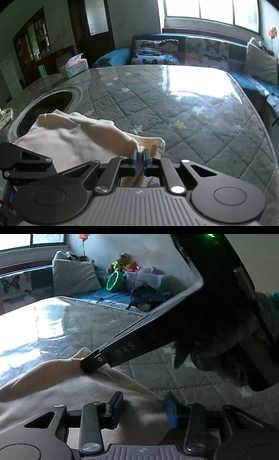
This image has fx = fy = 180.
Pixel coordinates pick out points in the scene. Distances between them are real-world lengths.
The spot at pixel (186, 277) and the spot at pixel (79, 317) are 171.7 cm apart.
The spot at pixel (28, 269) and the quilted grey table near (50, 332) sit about 193.9 cm from each other.
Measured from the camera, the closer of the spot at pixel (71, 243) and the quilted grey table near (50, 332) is the quilted grey table near (50, 332).
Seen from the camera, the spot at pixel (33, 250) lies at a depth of 204.9 cm.
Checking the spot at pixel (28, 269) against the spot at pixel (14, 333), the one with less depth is the spot at pixel (14, 333).
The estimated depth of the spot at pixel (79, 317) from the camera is 40.6 cm.
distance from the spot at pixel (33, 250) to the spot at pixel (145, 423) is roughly 291.1 cm
